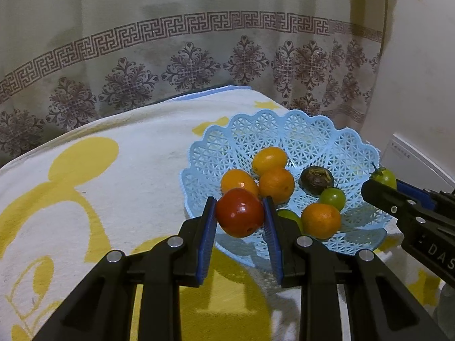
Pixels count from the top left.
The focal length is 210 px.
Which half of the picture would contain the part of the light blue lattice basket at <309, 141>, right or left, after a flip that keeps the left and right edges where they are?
Right
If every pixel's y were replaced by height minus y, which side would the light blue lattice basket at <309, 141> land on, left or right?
Right
